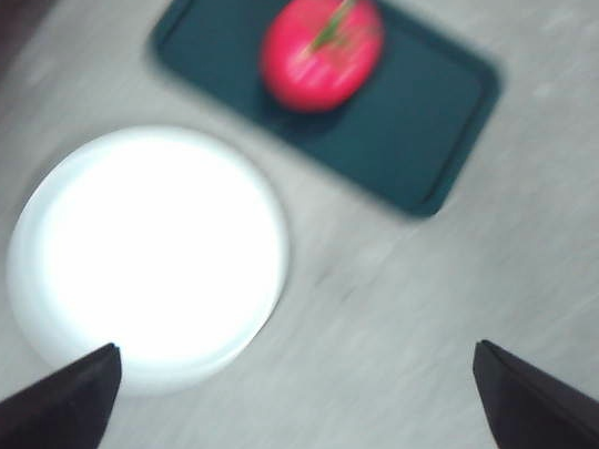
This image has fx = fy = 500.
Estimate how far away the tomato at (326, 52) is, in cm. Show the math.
Real size ≈ 7.5 cm
Opposite edges: (283, 9), (360, 86)
Size in pixels = √((360 − 283)² + (86 − 9)²) = 109 px
Depth = focal length × real size ÷ size in pixels = 500 × 7.5 ÷ 109 = 34.4 cm
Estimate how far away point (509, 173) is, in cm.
42.7
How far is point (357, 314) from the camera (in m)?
0.393
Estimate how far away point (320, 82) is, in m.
0.350
